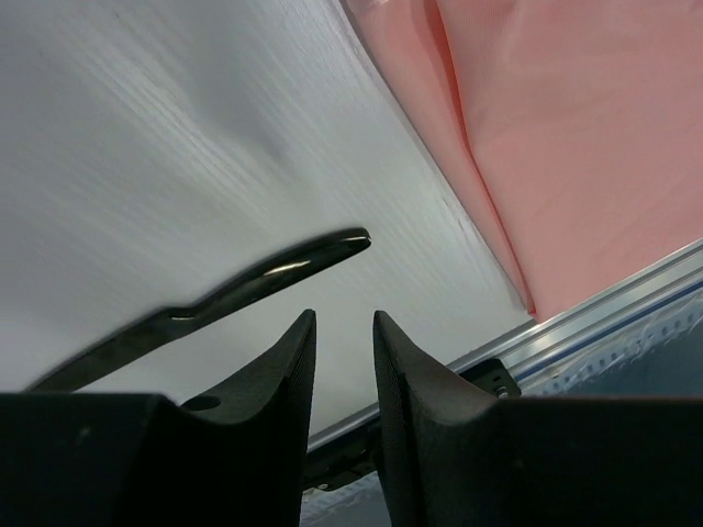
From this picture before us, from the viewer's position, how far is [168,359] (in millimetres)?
234

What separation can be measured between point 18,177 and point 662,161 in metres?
0.29

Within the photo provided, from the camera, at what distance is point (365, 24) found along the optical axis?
14.2cm

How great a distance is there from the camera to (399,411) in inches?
3.02

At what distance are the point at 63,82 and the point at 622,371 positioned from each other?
457mm

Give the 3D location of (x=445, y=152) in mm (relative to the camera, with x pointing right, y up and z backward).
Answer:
(40, 49, -184)

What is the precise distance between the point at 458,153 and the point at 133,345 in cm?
17.9

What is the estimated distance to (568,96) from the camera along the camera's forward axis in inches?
7.02

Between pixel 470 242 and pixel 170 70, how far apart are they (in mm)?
161

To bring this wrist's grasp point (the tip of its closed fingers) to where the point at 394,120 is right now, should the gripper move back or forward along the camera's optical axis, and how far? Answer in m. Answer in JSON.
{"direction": "forward", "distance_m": 0.021}

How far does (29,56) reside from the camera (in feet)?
0.41

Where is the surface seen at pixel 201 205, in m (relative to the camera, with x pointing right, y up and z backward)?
(-0.061, 0.024, -0.174)

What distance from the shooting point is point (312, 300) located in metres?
0.23

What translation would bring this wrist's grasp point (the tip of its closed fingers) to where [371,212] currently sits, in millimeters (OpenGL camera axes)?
(12, 43, -50)

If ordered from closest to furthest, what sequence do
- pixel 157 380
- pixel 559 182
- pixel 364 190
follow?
pixel 364 190 < pixel 559 182 < pixel 157 380

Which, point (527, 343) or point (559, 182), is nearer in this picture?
point (559, 182)

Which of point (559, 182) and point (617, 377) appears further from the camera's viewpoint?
point (617, 377)

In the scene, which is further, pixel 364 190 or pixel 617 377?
pixel 617 377

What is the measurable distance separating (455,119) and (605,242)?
0.487ft

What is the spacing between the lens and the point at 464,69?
15.9 cm

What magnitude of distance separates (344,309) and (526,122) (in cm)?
13.0

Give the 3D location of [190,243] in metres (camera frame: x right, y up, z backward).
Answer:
(-0.070, 0.010, -0.185)

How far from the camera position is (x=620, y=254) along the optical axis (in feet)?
0.89

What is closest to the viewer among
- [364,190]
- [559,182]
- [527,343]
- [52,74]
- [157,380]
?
[52,74]

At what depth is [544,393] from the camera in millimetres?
381

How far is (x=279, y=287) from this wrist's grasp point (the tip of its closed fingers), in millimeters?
66

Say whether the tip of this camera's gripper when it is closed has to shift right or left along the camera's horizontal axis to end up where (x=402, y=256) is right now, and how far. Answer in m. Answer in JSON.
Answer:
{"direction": "right", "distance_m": 0.029}
